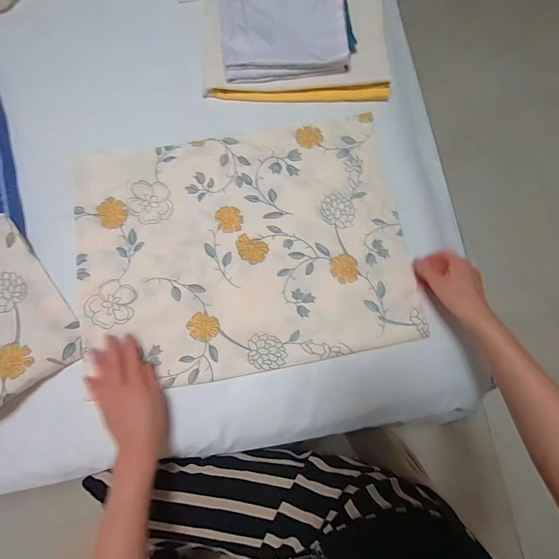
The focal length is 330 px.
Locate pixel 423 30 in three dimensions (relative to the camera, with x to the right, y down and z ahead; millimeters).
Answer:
(766, -1328, 1713)

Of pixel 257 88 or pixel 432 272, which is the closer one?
pixel 432 272

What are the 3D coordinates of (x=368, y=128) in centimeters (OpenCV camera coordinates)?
(16.2, -27.7, 59.4)

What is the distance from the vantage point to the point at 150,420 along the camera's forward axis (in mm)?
451

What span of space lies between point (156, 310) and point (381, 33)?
2.107ft

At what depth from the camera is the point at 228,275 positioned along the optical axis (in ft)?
1.808

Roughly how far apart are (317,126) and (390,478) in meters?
0.587

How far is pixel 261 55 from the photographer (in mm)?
564

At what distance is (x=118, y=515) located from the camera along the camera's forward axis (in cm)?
38.5

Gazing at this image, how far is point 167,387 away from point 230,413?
0.343 feet

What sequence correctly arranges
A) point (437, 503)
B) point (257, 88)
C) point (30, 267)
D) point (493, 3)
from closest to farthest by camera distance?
point (437, 503), point (30, 267), point (257, 88), point (493, 3)

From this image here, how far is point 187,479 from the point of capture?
0.510 meters

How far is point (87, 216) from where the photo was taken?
0.551 meters

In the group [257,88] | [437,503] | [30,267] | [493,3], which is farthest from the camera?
[493,3]

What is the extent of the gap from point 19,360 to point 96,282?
15.2 cm

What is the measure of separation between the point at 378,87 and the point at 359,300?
1.291 ft

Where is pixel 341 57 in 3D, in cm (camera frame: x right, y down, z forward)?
(10.7, -38.5, 55.3)

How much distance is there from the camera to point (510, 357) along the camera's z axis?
43.6 cm

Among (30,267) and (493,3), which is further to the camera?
(493,3)

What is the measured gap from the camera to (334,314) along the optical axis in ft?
1.805

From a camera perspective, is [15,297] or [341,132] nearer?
[15,297]

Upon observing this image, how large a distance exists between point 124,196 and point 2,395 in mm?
348

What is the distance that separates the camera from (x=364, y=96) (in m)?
0.609
